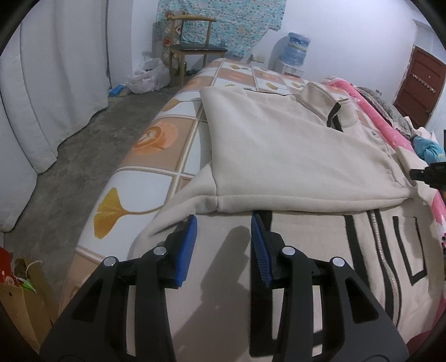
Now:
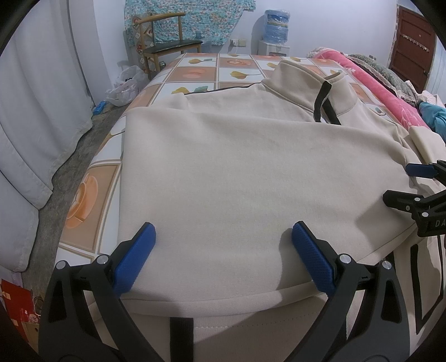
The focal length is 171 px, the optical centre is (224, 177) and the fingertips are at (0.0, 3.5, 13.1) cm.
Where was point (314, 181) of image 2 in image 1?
[327, 158]
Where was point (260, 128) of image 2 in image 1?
[296, 122]
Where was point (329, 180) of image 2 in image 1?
[336, 160]
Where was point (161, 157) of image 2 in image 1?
[238, 121]
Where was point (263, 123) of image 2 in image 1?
[298, 119]
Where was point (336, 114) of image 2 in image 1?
[341, 126]
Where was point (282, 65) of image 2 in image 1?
[309, 86]
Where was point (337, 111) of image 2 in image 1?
[342, 125]
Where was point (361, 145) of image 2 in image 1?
[356, 148]
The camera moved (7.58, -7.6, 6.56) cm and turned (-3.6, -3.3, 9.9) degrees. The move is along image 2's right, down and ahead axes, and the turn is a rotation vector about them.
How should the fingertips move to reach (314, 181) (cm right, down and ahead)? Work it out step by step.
In image 1: (327, 158)
Lens distortion: too large to triangulate
Estimated depth ≈ 14.8 cm
Right of the camera ≈ 8.6 cm
Down from the camera ≈ 0.3 cm
Offset = (right, down, depth) - fingertips = (8.6, 0.3, 14.8) - (0.0, 3.5, 13.1) = (8.6, -3.2, 1.7) cm
Between the fingers? no
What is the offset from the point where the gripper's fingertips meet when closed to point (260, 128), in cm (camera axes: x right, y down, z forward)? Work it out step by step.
In image 1: (296, 122)
Lens distortion: too large to triangulate
Estimated depth ≈ 18.3 cm
Right of the camera ≈ 4.0 cm
Down from the camera ≈ -5.5 cm
Offset = (right, down, depth) - fingertips = (4.0, -5.5, 18.3) - (0.0, 3.5, 13.1) = (4.0, -9.0, 5.2) cm
Between the fingers? no
